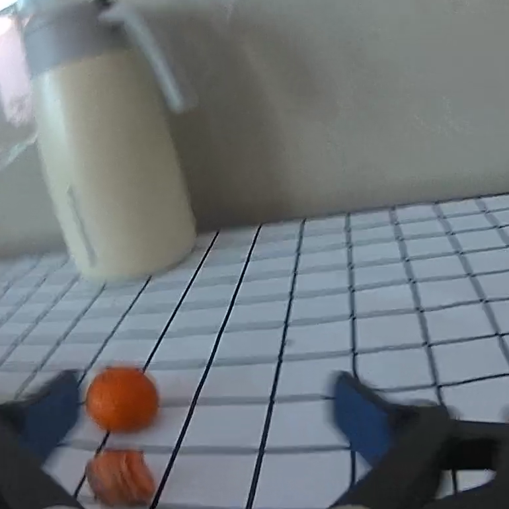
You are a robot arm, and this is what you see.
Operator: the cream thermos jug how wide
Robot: Around 0.124 m
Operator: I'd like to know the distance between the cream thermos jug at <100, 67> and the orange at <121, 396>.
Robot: Around 0.290 m
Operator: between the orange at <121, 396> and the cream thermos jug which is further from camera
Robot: The cream thermos jug
